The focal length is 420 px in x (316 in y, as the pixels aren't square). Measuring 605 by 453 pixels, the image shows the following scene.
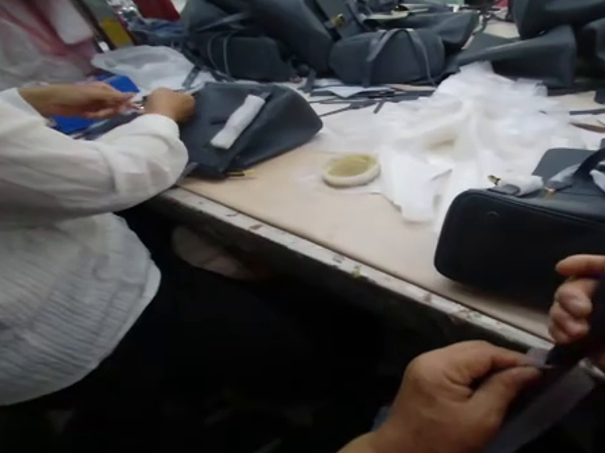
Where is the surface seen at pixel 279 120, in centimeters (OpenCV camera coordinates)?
(-3.3, -24.9, 75.2)

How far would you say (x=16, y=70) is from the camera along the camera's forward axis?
114.3 cm

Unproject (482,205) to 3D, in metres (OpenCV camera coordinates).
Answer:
(0.177, -0.027, 0.380)

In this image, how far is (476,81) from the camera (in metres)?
0.83

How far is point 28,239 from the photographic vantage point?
58.3 cm

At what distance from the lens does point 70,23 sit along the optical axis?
1137 mm

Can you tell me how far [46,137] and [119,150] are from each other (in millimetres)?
83

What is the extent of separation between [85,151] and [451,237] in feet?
1.34

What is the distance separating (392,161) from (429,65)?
48.5cm

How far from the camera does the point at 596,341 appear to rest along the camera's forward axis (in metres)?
0.26

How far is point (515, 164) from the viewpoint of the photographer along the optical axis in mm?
640

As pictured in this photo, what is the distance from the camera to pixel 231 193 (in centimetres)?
73.4

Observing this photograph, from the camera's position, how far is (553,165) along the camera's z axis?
58.1 cm

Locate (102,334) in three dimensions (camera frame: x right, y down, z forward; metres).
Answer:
(-0.241, 0.180, 0.649)

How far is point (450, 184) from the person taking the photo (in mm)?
606
